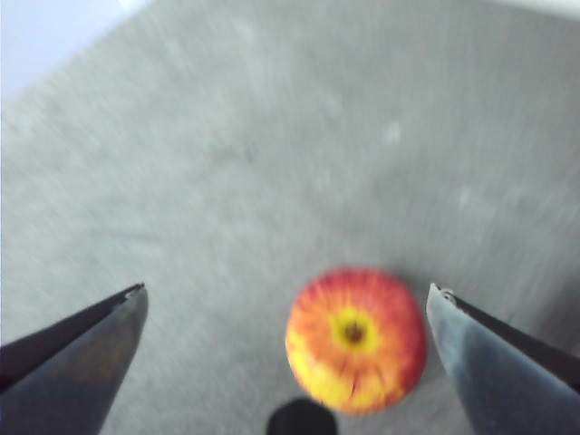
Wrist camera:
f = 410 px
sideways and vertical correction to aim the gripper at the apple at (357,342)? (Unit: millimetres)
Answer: right by 27 millimeters and down by 47 millimeters
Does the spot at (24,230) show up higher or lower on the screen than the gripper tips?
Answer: higher
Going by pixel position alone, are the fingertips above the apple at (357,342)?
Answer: yes
